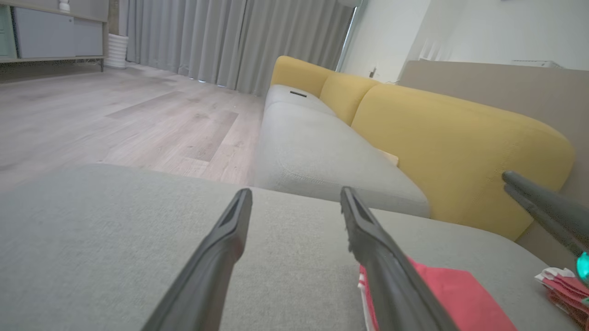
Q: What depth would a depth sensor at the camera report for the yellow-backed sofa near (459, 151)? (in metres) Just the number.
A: 0.74
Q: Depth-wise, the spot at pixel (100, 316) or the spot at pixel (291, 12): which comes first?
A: spot at pixel (100, 316)
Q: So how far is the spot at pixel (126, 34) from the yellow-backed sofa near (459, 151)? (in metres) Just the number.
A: 4.11
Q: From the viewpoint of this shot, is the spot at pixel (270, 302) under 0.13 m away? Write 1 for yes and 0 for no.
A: 0
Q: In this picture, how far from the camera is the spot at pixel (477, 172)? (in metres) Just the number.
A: 0.67
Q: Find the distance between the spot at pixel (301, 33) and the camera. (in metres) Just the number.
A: 3.24
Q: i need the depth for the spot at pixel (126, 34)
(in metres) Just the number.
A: 2.99
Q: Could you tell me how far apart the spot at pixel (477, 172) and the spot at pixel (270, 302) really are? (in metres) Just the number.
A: 0.75
